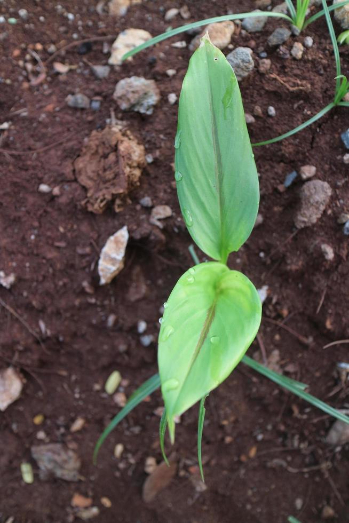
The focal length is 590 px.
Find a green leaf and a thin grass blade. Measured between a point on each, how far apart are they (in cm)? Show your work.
Green leaf: pixel (214, 156), depth ≈ 28.6 cm
Thin grass blade: pixel (200, 24), depth ≈ 32.0 cm
Difference in the image plane ≈ 7.7 cm
Depth difference = 32.0 - 28.6 = 3.4 cm
Distance = sqrt(difference in the image plane^2 + depth difference^2) = sqrt(7.7^2 + 3.4^2) = 8.4 cm
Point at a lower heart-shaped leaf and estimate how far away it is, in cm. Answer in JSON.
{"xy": [204, 333], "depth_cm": 25.8}
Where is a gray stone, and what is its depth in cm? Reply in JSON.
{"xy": [312, 203], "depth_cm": 33.3}
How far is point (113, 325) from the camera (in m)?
0.359
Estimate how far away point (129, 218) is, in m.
0.347
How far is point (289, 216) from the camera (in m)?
0.344
